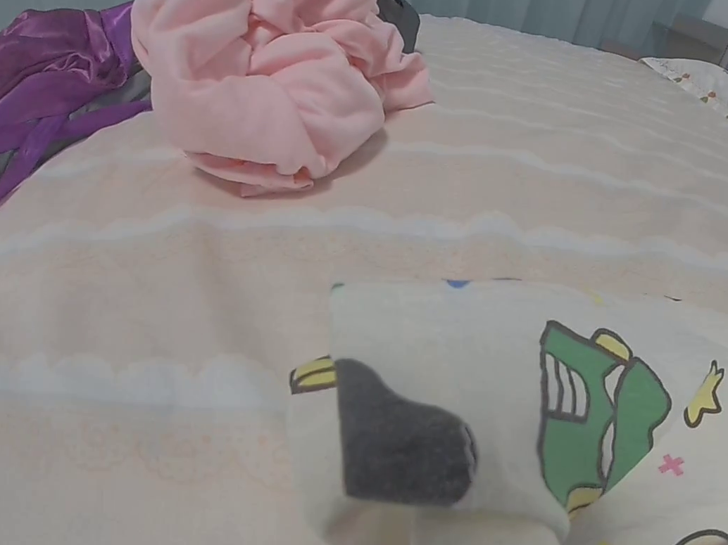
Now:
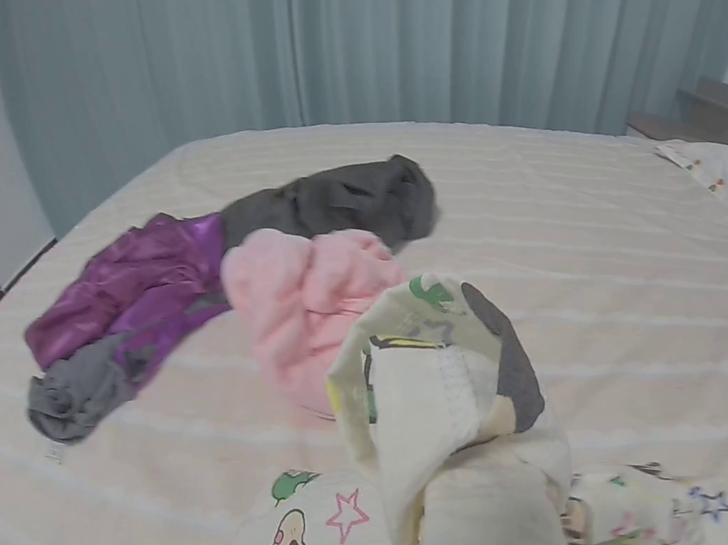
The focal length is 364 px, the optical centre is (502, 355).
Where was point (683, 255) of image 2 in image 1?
[698, 135]
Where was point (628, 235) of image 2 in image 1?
[639, 106]
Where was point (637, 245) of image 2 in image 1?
[652, 114]
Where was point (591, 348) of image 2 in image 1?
[646, 172]
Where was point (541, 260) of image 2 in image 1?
[555, 98]
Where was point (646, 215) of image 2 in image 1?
[650, 99]
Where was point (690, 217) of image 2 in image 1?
[691, 113]
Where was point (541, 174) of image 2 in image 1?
[528, 51]
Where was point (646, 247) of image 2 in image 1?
[661, 118]
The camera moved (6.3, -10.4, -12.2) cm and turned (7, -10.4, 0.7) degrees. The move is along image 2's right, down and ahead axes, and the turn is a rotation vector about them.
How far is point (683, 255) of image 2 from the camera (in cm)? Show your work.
Same point in image 1: (698, 135)
Lens distortion: too large to triangulate
Depth: about 52.3 cm
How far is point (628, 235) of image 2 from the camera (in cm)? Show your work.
Same point in image 1: (639, 106)
Lens distortion: too large to triangulate
Depth: about 54.7 cm
